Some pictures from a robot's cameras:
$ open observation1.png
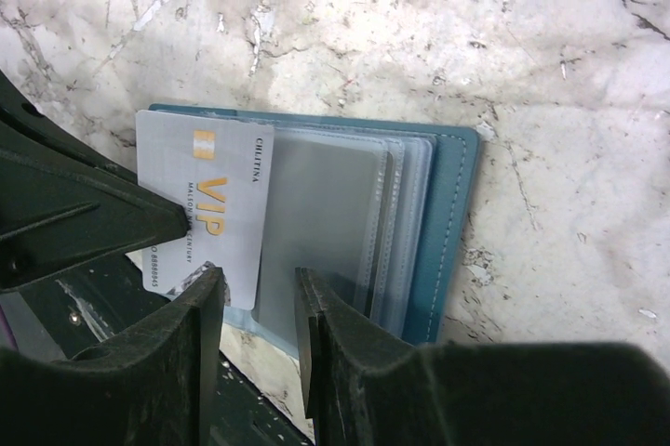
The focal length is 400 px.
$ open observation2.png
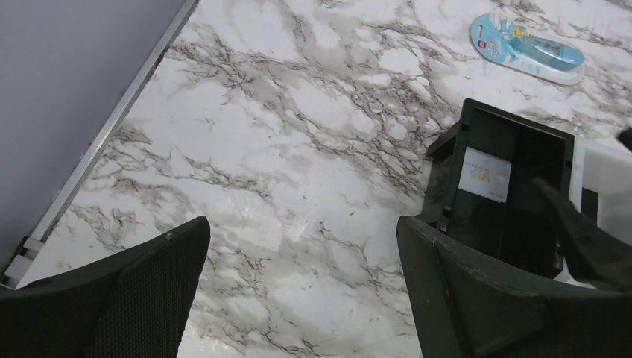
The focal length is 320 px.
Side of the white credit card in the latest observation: right.
